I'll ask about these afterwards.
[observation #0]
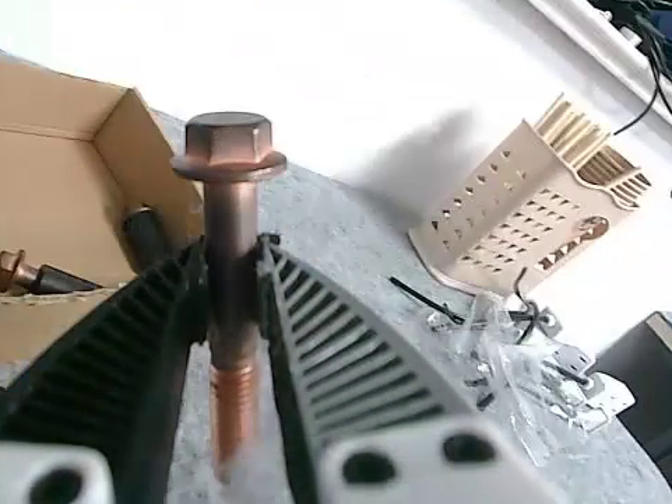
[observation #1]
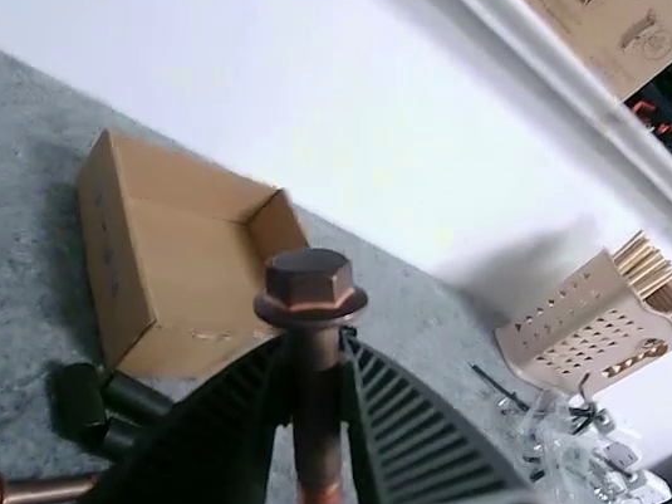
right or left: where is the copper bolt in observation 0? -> left
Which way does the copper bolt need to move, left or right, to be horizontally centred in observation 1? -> right
